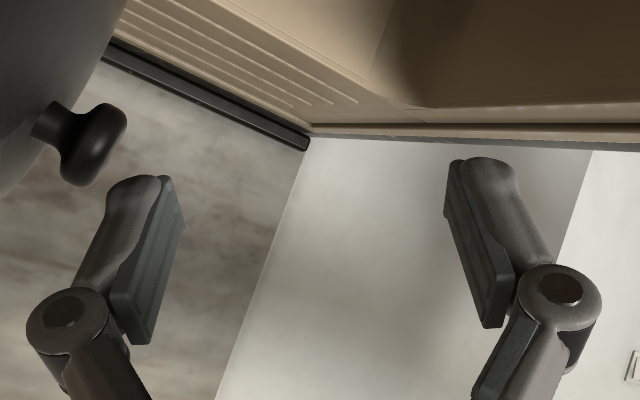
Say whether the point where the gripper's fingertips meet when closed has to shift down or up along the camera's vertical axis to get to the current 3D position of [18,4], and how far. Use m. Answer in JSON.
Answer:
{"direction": "up", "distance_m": 0.035}

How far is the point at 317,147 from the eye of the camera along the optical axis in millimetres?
669

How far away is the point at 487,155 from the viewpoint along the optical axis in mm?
817

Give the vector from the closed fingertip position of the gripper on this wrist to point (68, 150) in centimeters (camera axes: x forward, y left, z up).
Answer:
(1.6, 6.1, 1.3)

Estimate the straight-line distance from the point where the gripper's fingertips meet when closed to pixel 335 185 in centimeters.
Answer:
57.0

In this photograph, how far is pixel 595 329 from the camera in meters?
1.341

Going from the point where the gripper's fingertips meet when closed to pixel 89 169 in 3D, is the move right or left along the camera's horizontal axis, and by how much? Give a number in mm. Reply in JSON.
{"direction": "left", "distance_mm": 57}

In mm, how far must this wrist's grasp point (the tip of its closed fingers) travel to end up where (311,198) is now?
554

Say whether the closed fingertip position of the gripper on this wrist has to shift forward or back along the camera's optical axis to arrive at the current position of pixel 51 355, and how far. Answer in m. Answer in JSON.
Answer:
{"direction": "back", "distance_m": 0.033}

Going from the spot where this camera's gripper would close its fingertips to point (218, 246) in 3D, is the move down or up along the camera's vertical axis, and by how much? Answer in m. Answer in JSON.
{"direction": "down", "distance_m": 0.051}

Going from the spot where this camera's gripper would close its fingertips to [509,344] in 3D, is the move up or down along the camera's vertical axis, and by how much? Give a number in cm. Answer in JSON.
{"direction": "down", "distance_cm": 2.1}

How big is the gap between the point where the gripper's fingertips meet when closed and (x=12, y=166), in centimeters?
8.6

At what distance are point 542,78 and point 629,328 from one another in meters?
1.387

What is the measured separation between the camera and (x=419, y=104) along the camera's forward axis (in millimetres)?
352

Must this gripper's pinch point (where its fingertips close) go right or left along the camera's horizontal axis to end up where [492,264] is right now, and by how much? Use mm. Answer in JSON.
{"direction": "right", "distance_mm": 32}

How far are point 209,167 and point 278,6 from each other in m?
0.302

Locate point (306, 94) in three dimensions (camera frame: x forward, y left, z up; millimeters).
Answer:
(416, 10, 80)

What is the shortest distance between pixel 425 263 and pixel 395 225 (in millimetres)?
82

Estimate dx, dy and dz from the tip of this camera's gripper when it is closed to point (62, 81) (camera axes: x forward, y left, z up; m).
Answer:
(0.018, 0.064, 0.031)

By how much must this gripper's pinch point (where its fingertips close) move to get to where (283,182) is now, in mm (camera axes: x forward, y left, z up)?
(520, 41, 22)
